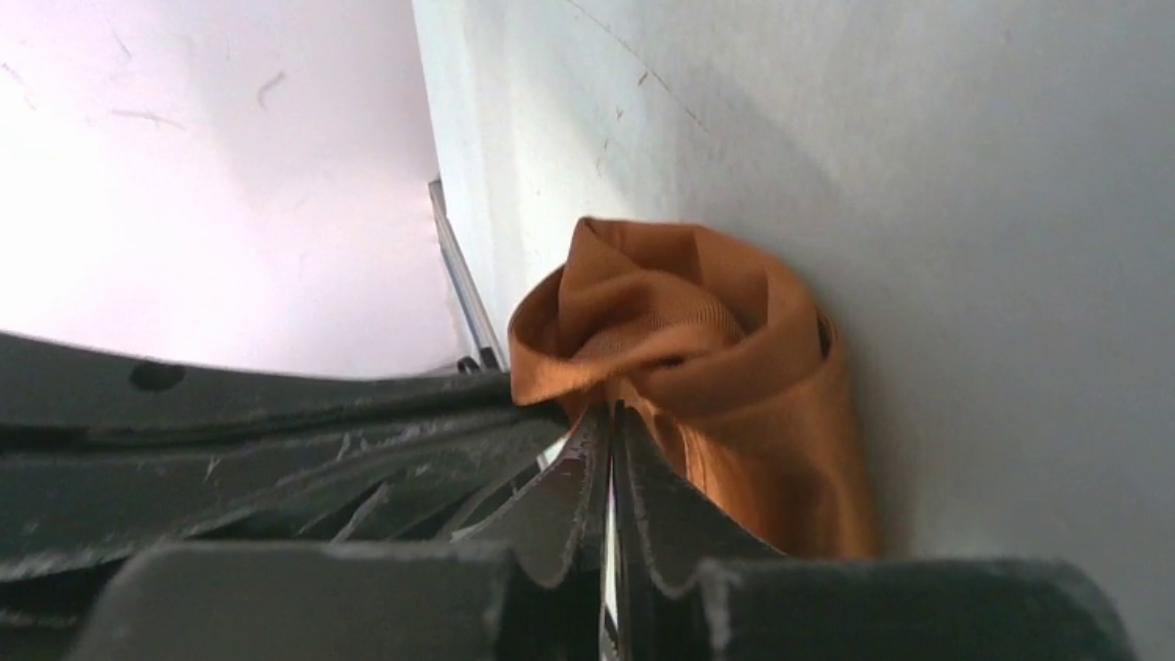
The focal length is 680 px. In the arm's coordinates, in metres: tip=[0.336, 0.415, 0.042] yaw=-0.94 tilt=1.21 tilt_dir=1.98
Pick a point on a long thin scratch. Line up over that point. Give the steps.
Long thin scratch: pixel (683, 105)
Going straight down, the gripper lands at: (611, 413)
Gap right in the picture ≈ -0.025 m (measured in the arm's xy plane; from this camera angle, the point appears right of the landing spot)
Gap up in the picture ≈ 0.057 m
Picture right, in the arm's axes = (cos(yaw), sin(yaw)) = (cos(-0.94), sin(-0.94)) = (0.590, -0.808)
Picture up, in the arm's axes = (-sin(yaw), cos(yaw)) = (0.808, 0.590)
Move = gap right * picture right + gap up * picture up = -0.025 * (0.590, -0.808) + 0.057 * (0.808, 0.590) = (0.031, 0.054) m
New position = tip + move = (0.336, 0.415) + (0.031, 0.054) = (0.367, 0.469) m
Distance to move = sqrt(0.031^2 + 0.054^2) = 0.062 m
Lined up to begin with (within 0.02 m)? 0.062 >= 0.02, so no
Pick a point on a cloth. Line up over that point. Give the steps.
Cloth: pixel (674, 325)
Going straight down, the gripper lands at: (611, 413)
Gap right in the picture ≈ 0.013 m
Gap up in the picture ≈ 0.033 m
Picture right, in the arm's axes = (cos(yaw), sin(yaw)) = (cos(-0.94), sin(-0.94)) = (0.590, -0.808)
Picture up, in the arm's axes = (-sin(yaw), cos(yaw)) = (0.808, 0.590)
Move = gap right * picture right + gap up * picture up = 0.013 * (0.590, -0.808) + 0.033 * (0.808, 0.590) = (0.034, 0.009) m
New position = tip + move = (0.336, 0.415) + (0.034, 0.009) = (0.370, 0.424) m
Distance to move = sqrt(0.034^2 + 0.009^2) = 0.035 m
Lined up to begin with (within 0.02 m)? 0.035 >= 0.02, so no
